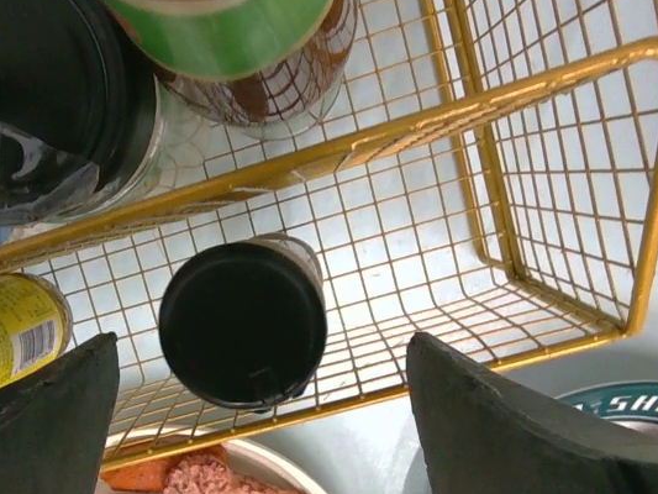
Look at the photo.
**Question:** Relative to the hand, does the rack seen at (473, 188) fall on the left or right?
**Answer:** right

**Question:** Please estimate how far the rack lies ahead of the gripper tips along its pointing axis.
**Answer:** roughly 11.2 centimetres

